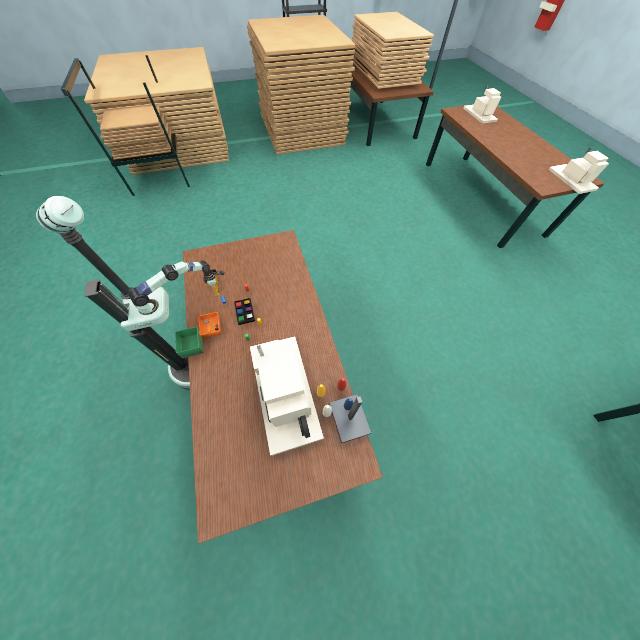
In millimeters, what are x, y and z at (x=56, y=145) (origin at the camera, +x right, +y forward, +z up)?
(-4383, 4474, 2902)

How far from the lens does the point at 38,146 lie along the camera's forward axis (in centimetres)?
445.2

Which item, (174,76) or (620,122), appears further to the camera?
(620,122)

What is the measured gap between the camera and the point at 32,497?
6.532ft

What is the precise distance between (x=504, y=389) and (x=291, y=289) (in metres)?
2.124

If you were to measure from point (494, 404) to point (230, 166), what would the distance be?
4697 millimetres

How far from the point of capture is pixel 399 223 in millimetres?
3589

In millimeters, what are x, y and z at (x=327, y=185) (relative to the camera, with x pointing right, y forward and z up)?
(112, 4001, 2000)

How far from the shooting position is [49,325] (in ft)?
8.965

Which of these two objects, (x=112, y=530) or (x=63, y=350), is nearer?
(x=112, y=530)

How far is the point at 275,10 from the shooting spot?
5.263 m

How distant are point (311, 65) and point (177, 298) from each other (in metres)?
3.547

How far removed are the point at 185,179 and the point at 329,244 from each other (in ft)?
7.668

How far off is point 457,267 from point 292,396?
2.812m

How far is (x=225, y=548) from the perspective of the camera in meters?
1.855

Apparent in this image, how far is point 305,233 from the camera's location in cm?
346.8

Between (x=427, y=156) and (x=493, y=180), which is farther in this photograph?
(x=427, y=156)

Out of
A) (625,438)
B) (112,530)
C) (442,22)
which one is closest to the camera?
(112,530)

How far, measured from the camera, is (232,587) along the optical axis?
1.755 m

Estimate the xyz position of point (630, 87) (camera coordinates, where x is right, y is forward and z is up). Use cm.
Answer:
(492.2, 426.4, 368.6)

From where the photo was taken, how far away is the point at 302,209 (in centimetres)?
371.2

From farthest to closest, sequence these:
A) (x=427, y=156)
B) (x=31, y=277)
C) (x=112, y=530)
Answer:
1. (x=427, y=156)
2. (x=31, y=277)
3. (x=112, y=530)

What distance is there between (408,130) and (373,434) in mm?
5252
